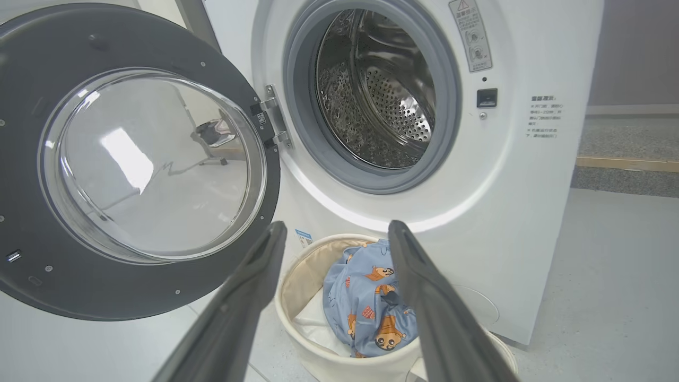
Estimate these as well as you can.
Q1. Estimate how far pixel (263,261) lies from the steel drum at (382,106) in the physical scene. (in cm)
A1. roughly 77.9 cm

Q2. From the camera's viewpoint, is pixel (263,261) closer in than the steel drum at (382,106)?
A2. yes

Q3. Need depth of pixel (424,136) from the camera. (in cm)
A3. It's about 73.3 cm away.

